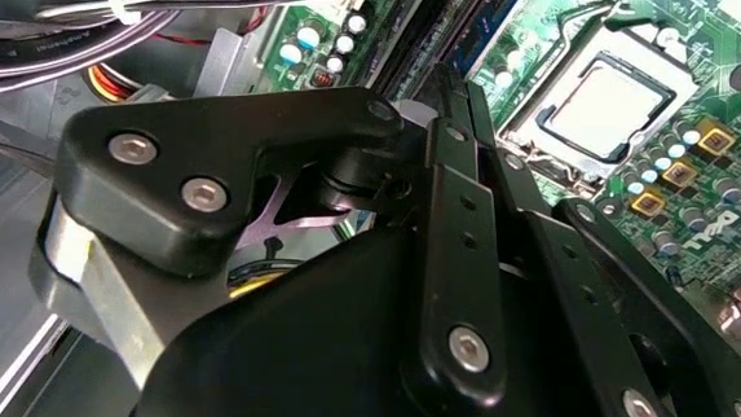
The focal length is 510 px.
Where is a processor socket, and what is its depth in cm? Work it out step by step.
Position in the image: (608, 97)
Endpoints: (545, 158), (653, 45)
Apparent size = sqrt((653 - 545)^2 + (158 - 45)^2) = 156 px
True size: about 5.8 cm
Distance from the camera = focal length * true size / apparent size = 510 * 5.8 / 156 = 19.0 cm
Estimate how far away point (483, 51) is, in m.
0.18
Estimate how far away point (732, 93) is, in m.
0.19
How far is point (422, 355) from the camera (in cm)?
6.3
